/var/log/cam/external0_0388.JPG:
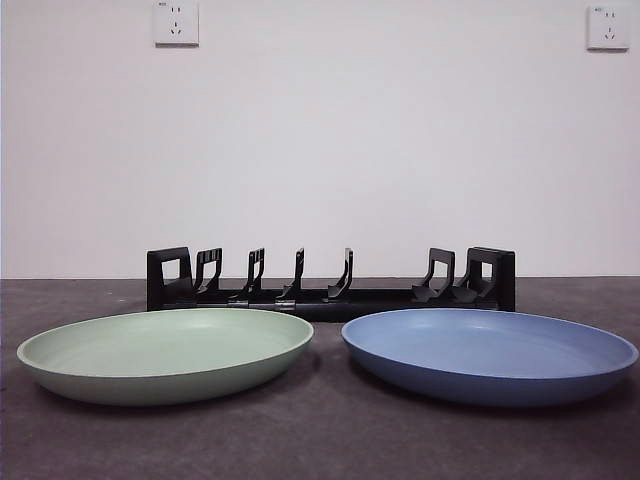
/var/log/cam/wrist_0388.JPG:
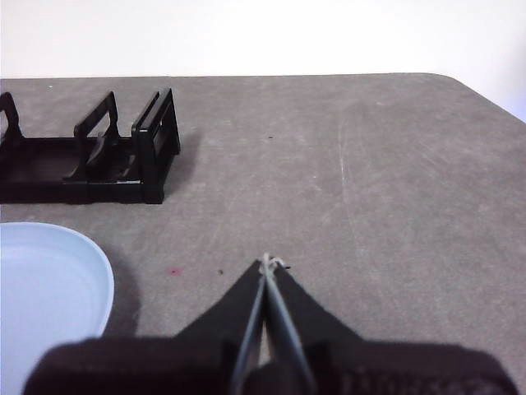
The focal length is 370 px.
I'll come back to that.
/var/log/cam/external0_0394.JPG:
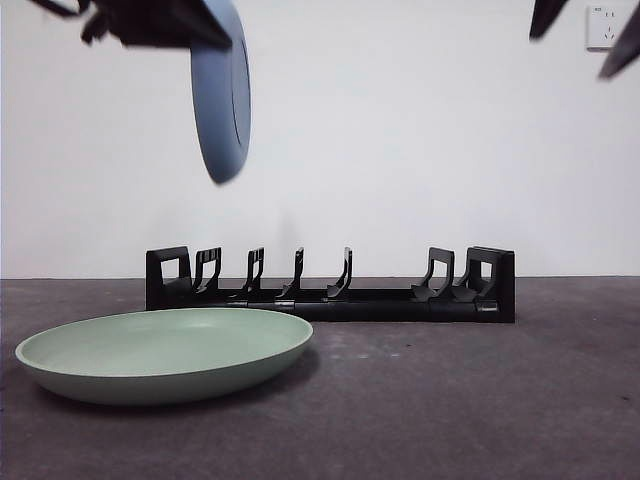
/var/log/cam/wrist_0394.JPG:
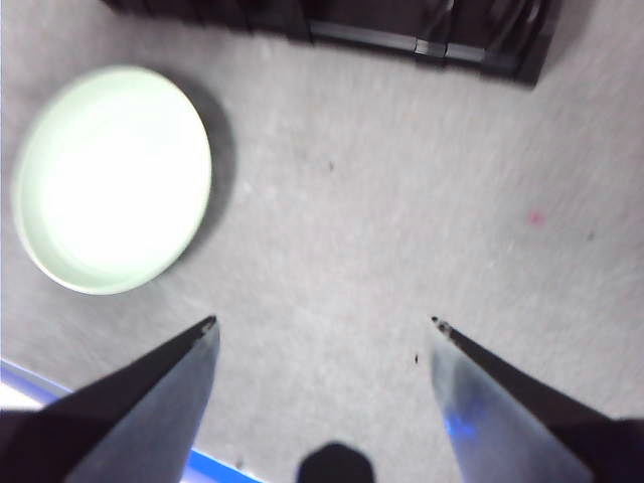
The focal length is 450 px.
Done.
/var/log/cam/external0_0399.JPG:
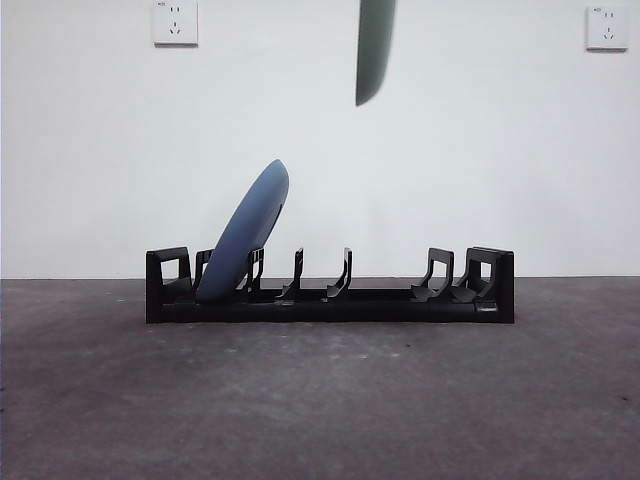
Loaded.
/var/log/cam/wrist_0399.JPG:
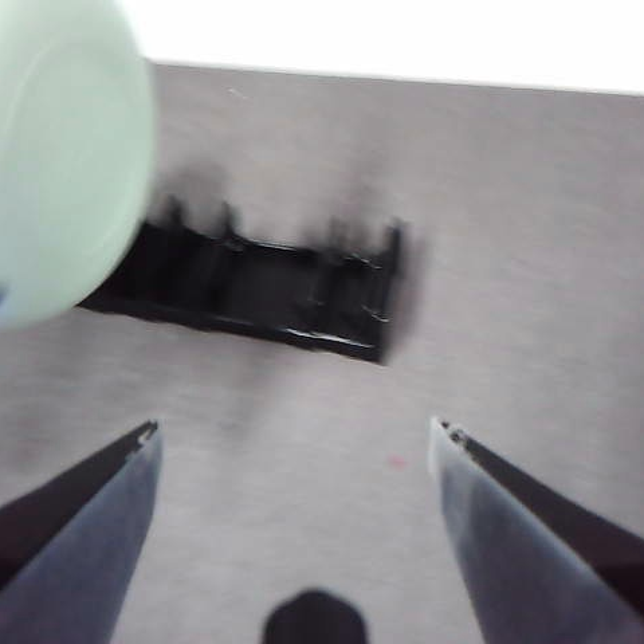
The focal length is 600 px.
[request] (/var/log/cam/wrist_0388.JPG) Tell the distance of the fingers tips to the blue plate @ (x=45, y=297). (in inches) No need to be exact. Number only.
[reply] 8
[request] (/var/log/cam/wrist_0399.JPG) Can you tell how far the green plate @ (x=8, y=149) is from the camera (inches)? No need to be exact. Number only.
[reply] 11
